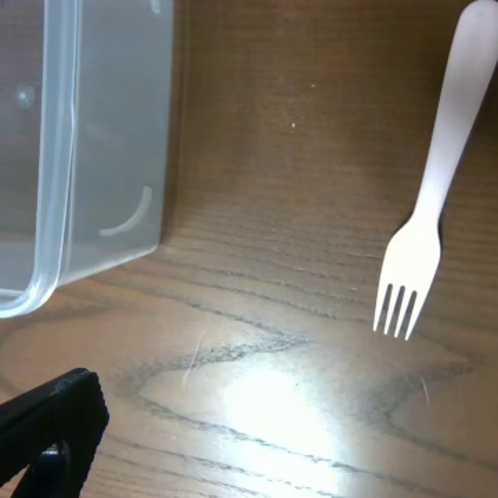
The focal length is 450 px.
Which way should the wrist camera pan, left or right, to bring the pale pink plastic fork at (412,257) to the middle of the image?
Right
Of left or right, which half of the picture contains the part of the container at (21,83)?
Left
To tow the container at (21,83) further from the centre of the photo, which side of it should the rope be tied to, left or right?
Left
